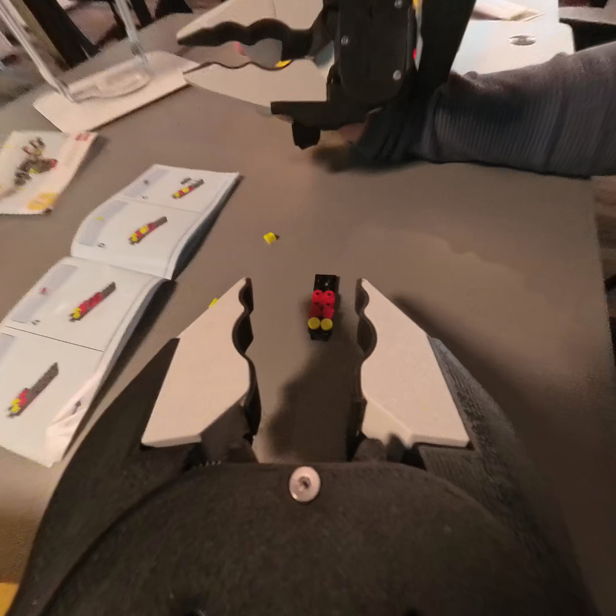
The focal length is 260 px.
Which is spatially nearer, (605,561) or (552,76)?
(605,561)

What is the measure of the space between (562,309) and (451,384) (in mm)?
163

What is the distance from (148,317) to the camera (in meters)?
0.193

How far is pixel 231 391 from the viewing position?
7.3 centimetres

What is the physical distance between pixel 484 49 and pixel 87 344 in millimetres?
592

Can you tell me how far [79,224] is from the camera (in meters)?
0.249

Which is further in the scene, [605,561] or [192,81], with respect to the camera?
[192,81]

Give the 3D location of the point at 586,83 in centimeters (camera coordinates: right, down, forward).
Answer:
(21.3, -17.2, 19.8)

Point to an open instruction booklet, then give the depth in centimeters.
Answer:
[110,277], 20.3 centimeters

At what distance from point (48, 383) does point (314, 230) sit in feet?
0.708

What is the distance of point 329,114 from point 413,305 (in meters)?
0.153

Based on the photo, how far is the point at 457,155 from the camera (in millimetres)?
247

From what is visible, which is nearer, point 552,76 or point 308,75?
point 308,75

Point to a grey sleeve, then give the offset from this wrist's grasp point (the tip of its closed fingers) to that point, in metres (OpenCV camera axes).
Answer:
[520, 117], offset (0.177, -0.144, 0.064)

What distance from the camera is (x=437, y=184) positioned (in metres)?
0.242

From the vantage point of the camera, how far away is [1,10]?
11.28 inches

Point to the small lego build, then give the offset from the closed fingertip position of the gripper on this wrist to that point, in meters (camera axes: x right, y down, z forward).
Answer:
(321, 308), offset (0.009, 0.015, 0.026)

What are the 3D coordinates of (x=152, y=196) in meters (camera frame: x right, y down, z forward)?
(-0.152, -0.109, 0.252)

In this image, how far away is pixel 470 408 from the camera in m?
0.069

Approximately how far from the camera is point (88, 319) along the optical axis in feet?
0.604
